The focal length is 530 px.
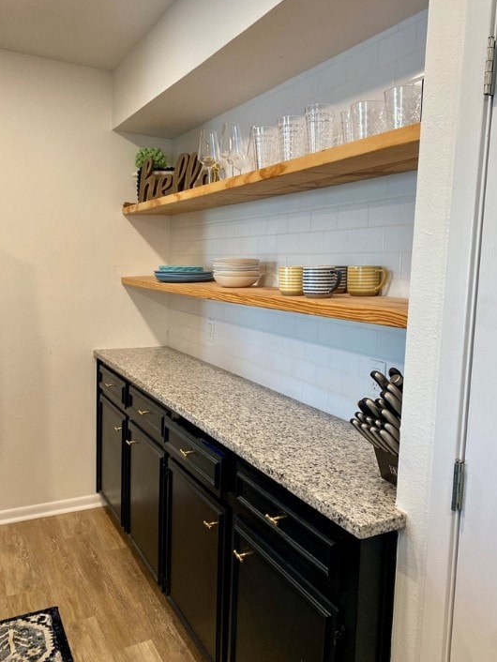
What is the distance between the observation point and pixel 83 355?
3332mm

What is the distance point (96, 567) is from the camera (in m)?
2.71

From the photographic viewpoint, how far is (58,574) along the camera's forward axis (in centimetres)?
265

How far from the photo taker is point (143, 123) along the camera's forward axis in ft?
10.1

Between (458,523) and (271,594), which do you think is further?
(271,594)

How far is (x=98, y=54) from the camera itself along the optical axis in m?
2.91

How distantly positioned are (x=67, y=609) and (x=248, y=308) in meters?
1.58

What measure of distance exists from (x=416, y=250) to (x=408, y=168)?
1.78ft

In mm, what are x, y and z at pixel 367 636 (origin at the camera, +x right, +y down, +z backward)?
(275, 708, -1235)

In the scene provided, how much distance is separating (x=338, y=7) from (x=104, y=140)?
2050mm

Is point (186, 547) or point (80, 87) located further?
point (80, 87)

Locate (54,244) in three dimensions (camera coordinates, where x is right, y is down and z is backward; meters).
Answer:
(-1.15, -0.52, -3.17)

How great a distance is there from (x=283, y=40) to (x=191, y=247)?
1568mm

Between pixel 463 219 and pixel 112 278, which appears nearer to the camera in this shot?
pixel 463 219

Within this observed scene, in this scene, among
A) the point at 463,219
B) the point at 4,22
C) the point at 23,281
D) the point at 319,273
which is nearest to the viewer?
the point at 463,219

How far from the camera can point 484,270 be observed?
1.02 m

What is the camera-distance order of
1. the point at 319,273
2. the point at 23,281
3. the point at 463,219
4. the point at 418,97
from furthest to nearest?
the point at 23,281
the point at 319,273
the point at 418,97
the point at 463,219

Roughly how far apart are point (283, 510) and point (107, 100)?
9.04 ft

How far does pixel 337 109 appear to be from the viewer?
75.2 inches

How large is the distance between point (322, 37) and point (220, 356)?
163cm

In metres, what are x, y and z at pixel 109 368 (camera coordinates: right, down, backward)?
(-0.81, 0.22, -3.11)

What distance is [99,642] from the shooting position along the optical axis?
217cm

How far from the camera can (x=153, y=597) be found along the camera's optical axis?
248cm
